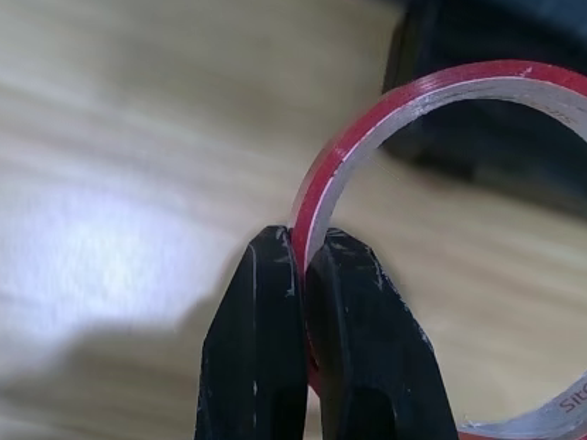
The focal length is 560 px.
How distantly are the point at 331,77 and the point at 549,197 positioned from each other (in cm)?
12.0

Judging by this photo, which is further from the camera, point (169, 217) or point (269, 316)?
point (169, 217)

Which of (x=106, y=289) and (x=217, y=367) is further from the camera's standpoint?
(x=106, y=289)

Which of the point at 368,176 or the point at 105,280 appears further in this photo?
the point at 368,176

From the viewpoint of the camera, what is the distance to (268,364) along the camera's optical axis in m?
0.08

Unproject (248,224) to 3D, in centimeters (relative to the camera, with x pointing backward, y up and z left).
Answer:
(-24.3, -0.2, 2.0)

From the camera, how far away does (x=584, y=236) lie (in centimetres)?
30.4

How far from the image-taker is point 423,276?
0.27 m

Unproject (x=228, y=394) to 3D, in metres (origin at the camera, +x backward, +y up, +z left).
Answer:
(-0.081, -0.025, 0.010)

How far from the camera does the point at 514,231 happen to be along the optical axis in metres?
0.29

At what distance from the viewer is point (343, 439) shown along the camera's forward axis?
0.263 ft

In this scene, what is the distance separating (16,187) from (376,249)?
158 mm

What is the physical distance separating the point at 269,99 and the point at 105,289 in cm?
11.3

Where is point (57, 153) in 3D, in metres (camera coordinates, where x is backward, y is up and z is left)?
(-0.223, 0.027, 0.097)

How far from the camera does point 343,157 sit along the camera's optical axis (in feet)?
0.38

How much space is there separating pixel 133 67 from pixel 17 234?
3.44 inches

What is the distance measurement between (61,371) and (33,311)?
0.082 ft

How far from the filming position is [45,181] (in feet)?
0.72

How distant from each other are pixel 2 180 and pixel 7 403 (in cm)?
8.6

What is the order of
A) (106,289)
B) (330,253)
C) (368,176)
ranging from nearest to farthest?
(330,253)
(106,289)
(368,176)

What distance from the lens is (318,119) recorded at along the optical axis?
0.27m

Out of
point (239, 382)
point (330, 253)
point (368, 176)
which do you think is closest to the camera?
point (239, 382)

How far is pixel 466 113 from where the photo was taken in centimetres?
24.6
